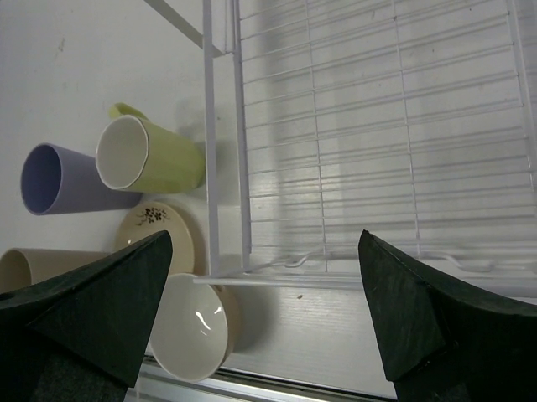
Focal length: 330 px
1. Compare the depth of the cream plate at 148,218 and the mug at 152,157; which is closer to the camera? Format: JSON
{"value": "mug"}
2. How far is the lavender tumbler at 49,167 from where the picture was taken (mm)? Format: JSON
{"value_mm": 425}
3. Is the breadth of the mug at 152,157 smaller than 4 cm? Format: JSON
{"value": false}
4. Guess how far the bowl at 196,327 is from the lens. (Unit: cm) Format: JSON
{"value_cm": 42.3}
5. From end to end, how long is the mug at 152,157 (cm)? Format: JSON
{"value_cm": 12.5}
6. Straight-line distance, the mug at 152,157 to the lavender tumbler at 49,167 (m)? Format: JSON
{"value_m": 0.187}
